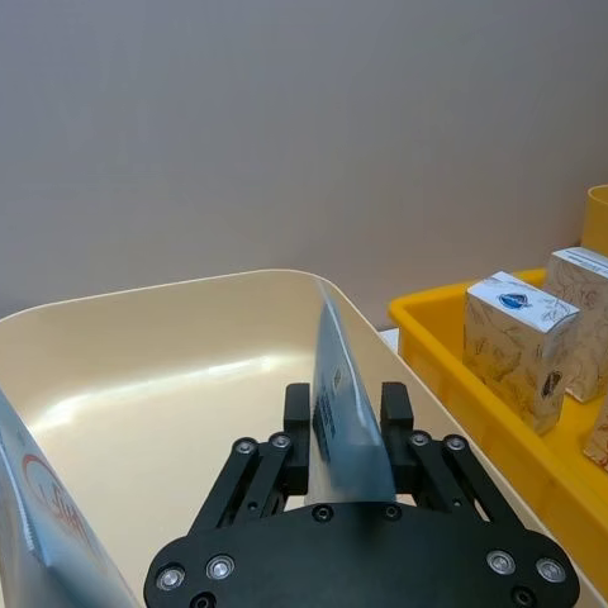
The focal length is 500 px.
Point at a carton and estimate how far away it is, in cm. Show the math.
Location: (521, 328)
Opposite edges: (464, 341), (566, 361)
Size in the image = √((566 − 464)² + (361 − 341)²) = 104 px
Physical size ≈ 6.4 cm
Distance from the camera = focal length × physical size / size in the image = 500 × 6.4 / 104 = 30.8 cm
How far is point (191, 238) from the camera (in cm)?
36.5
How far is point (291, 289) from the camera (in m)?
0.396
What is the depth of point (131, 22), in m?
0.289
